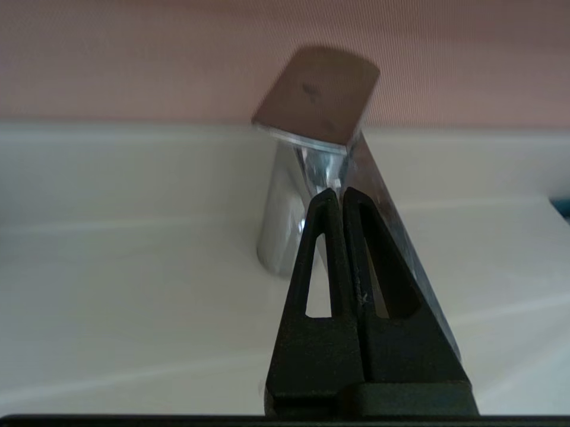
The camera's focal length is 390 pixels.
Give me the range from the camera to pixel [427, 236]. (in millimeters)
347 mm
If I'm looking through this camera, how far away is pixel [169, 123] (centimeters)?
27.2 cm
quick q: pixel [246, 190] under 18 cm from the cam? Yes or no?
No
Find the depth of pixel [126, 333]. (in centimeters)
25.6 cm
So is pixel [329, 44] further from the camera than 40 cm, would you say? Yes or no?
No
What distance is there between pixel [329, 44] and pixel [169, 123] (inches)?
4.8 in
